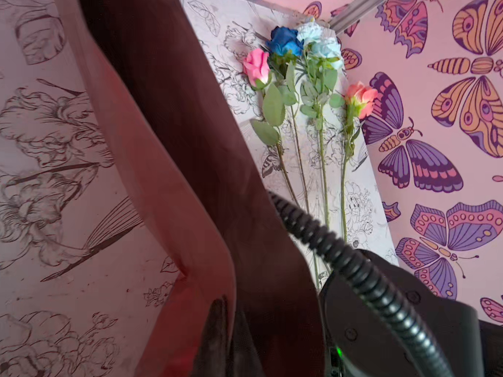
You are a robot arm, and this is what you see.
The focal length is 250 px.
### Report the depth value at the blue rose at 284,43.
46.0 cm

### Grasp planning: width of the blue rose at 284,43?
6.2 cm

